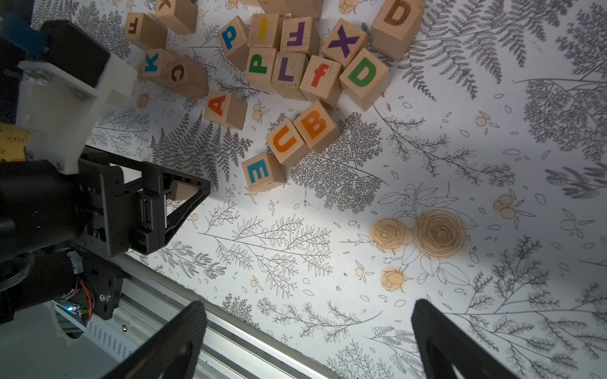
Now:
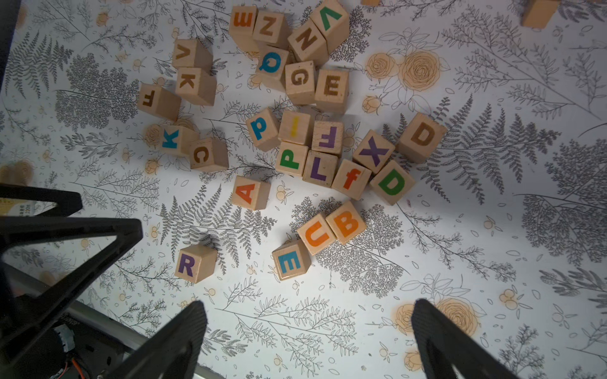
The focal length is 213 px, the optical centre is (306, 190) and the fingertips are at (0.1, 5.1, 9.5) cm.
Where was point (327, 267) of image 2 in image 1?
[302, 184]
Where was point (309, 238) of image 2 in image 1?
[277, 144]
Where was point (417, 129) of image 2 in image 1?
[390, 7]
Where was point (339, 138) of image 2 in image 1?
[308, 34]
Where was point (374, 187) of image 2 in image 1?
[345, 83]
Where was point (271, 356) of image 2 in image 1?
[248, 278]
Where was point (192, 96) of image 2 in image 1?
[171, 19]
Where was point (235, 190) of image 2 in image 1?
[208, 104]
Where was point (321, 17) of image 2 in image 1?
out of view
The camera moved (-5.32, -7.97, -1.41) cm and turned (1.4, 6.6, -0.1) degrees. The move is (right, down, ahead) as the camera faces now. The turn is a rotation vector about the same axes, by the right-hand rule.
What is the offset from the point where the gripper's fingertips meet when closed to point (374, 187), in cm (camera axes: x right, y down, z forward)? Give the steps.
Match in image 1: (345, 83)
Lens distortion: small
With the camera's turn undone = (345, 83) rotated by (-1.4, -6.6, 0.1) degrees = (320, 91)
Disparity in y = 91 - 187 = -96 px
Pixels from centre = 91 - 190 = -99 px
Depth = (focal length * move down - pixels from centre * move ahead) / disparity = (213 * (-7.97) - (-99) * (-1.41)) / (-96) = (-1697.61 - 139.59) / (-96) = -1837.2 / (-96) = 19.1 cm
Right of the camera = (x - centre x) * depth / focal length = (374 - 306) * 19.1 / 213 = 6.1 cm
Down from the camera = (y - centre y) * depth / focal length = (187 - 190) * 19.1 / 213 = -0.3 cm
Offset = (right, down, depth) - fingertips = (6.1, -0.3, 19.1) - (0.1, 5.1, 9.5) = (6.0, -5.4, 9.6) cm
Is that point where the fingertips would close? no
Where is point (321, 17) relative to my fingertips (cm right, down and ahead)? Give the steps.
Match in image 1: out of view, so can't triangulate
Estimated depth ~ 21.4 cm
Right of the camera ~ 1.5 cm
Down from the camera ~ -16.3 cm
Offset = (right, down, depth) - fingertips = (1.5, -16.3, 21.4) - (0.1, 5.1, 9.5) = (1.4, -21.4, 11.9) cm
Is that point where the fingertips would close? no
